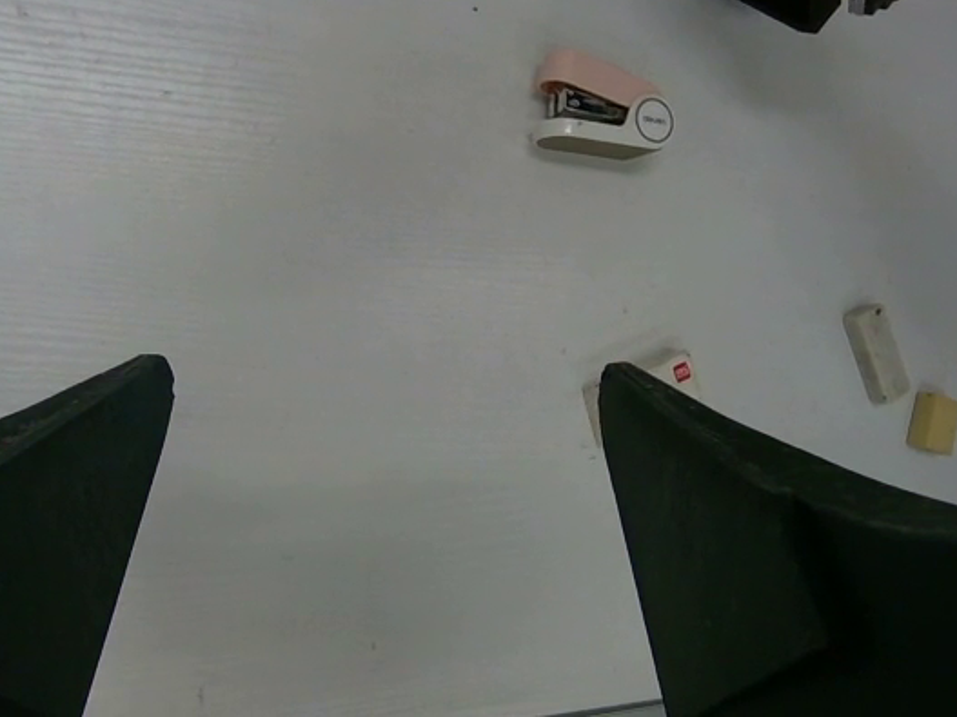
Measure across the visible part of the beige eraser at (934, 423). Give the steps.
Actual span ~ 3.3 cm
Endpoints: (929, 450), (941, 395)
Span in the image = sqrt((941 - 929)**2 + (450 - 395)**2) = 56 px
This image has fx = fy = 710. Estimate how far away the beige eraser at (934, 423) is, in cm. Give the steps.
Depth = focal length * actual span / span in the image = 710 * 3.3 / 56 = 41.8 cm
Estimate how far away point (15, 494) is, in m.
0.09
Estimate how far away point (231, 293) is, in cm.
28.8
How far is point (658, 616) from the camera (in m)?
0.12
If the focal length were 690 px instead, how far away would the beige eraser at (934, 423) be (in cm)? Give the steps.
Depth = focal length * actual span / span in the image = 690 * 3.3 / 56 = 40.7 cm
